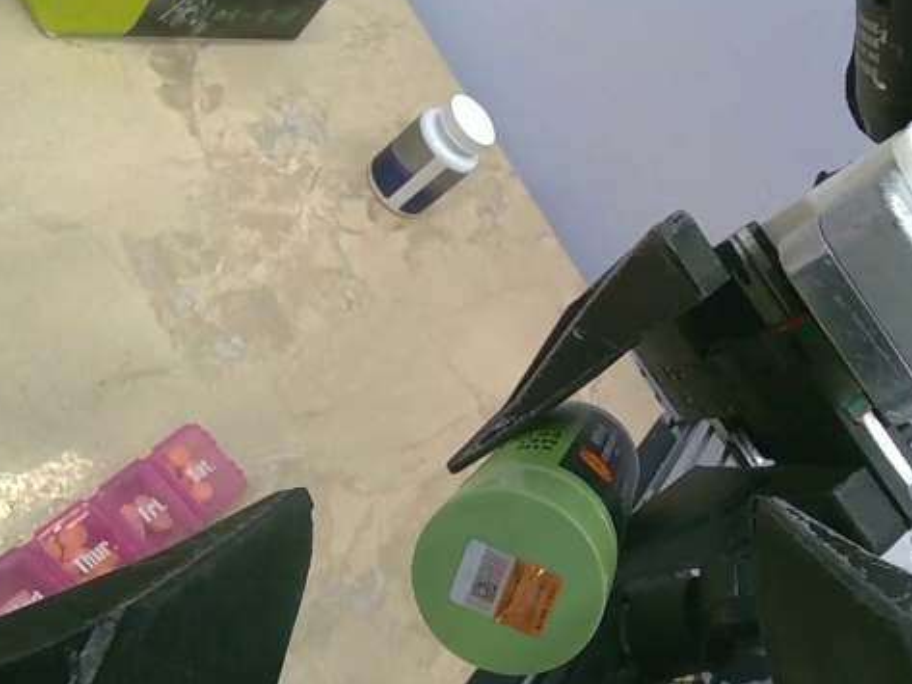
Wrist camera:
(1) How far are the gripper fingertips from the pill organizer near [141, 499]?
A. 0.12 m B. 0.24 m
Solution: B
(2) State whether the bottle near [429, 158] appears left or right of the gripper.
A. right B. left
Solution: B
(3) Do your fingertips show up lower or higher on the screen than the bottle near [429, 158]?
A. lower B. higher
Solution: A
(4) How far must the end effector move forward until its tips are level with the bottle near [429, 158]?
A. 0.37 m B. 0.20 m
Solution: A
